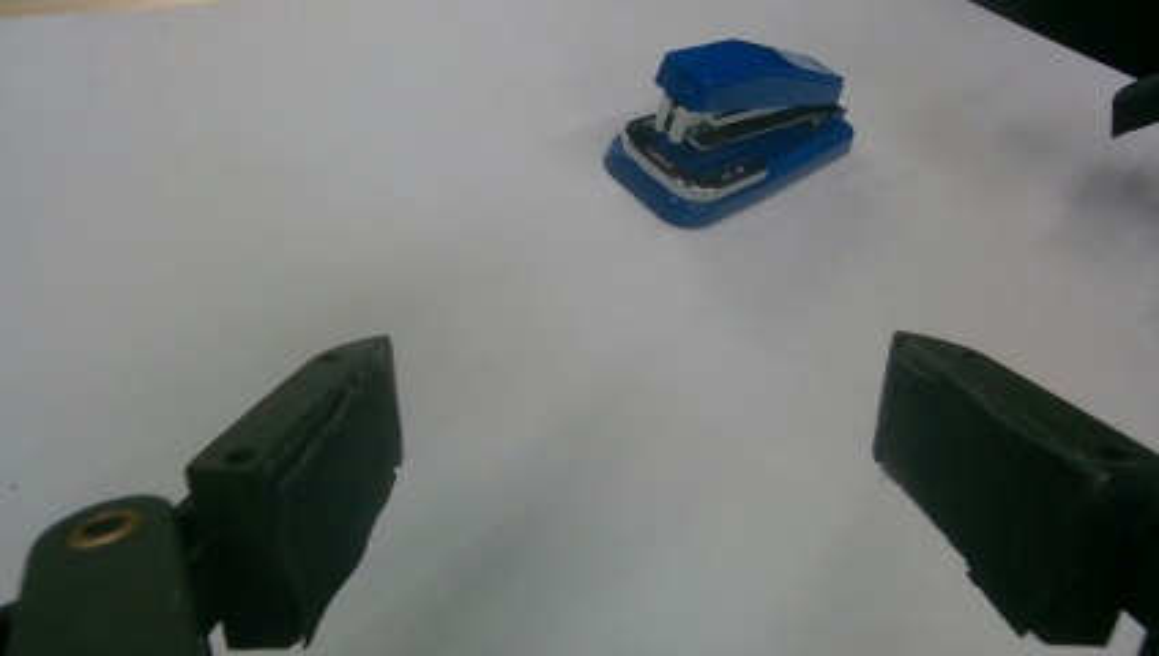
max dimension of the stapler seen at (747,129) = 107 mm
